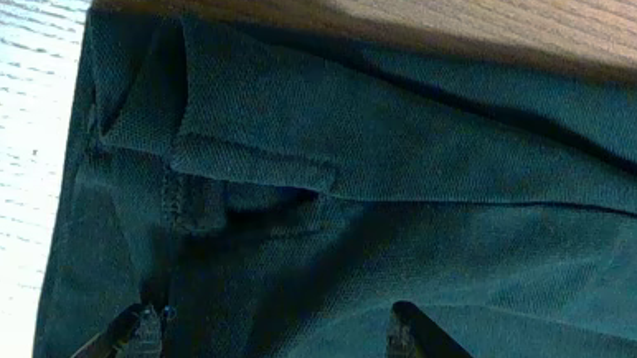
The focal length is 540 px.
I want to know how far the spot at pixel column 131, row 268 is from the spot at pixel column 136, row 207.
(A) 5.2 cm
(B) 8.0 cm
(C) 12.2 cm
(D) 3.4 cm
D
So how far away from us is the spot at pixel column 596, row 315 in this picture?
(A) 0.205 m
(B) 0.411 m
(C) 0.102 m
A
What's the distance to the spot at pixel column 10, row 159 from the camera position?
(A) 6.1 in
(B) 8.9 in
A
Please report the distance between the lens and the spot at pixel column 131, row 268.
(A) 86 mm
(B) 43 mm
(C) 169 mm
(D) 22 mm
C
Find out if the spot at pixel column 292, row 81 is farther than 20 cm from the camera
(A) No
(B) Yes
A
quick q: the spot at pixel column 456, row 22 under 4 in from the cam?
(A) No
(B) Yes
A
